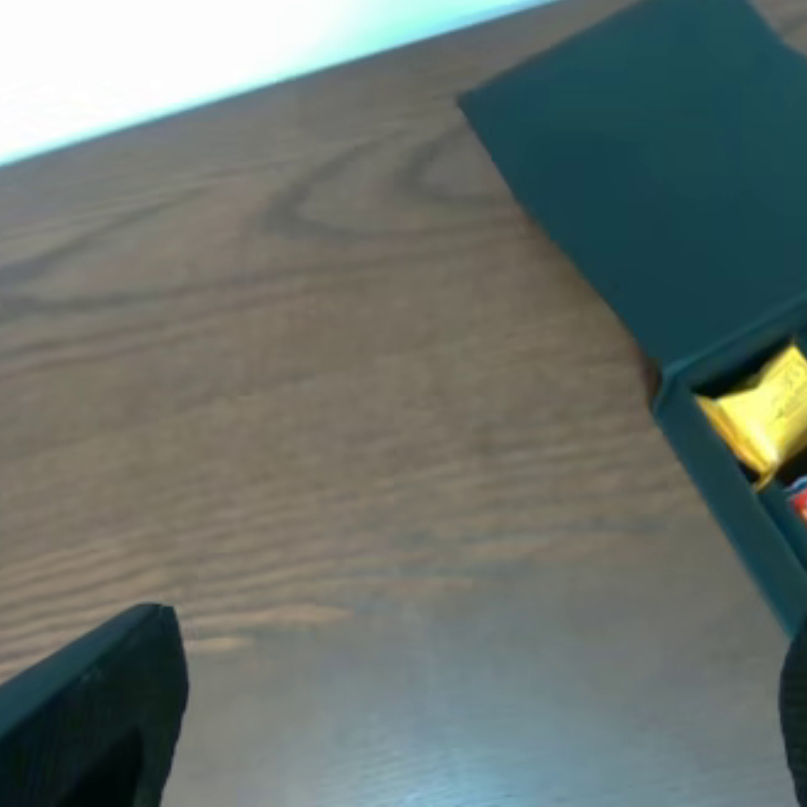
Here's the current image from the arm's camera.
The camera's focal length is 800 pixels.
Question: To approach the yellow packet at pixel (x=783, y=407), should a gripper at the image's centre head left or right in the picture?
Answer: Right

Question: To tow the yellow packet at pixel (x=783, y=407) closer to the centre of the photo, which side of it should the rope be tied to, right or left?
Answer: Left

